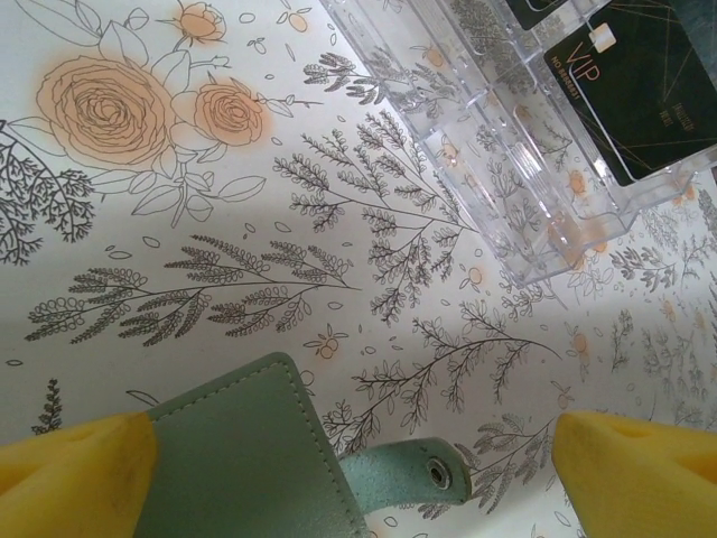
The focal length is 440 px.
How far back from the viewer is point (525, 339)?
23.6 centimetres

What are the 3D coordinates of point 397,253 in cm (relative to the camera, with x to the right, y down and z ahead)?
(1.6, -0.7, 20.0)

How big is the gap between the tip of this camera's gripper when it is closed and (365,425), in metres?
0.080

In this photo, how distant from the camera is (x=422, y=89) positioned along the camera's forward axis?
234 mm

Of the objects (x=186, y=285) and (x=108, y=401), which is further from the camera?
(x=186, y=285)

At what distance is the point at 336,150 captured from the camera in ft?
0.638

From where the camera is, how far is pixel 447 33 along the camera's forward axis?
0.791ft

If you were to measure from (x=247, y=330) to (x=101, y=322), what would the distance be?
0.146 ft

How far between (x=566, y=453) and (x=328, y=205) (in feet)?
0.418

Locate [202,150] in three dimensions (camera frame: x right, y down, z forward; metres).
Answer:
(-0.059, -0.043, 0.159)

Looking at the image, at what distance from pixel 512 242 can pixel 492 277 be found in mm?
29

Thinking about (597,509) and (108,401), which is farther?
(108,401)

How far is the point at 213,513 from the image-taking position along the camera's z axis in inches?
4.07

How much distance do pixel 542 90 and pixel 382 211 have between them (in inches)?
4.56

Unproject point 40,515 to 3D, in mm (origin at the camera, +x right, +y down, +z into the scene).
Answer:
(-44, 34, 59)

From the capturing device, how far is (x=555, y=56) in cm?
22.5

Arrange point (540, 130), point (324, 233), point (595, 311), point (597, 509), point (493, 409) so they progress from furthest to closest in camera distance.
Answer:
point (595, 311)
point (540, 130)
point (493, 409)
point (324, 233)
point (597, 509)

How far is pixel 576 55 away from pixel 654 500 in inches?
8.66

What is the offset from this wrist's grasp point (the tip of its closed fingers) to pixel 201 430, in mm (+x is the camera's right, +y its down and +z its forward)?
(-41, 5, 13)

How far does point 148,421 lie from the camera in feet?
0.295

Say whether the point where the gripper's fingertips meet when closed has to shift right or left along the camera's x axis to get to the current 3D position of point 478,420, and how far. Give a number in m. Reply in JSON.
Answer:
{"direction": "right", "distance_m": 0.053}

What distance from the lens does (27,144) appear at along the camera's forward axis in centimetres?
12.9

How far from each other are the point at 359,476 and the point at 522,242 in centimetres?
16.5

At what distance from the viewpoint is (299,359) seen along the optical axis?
0.161 m

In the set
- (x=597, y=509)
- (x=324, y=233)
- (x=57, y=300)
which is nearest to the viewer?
(x=597, y=509)

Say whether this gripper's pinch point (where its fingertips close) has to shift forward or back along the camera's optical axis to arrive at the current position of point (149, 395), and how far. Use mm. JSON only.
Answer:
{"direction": "forward", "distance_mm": 37}
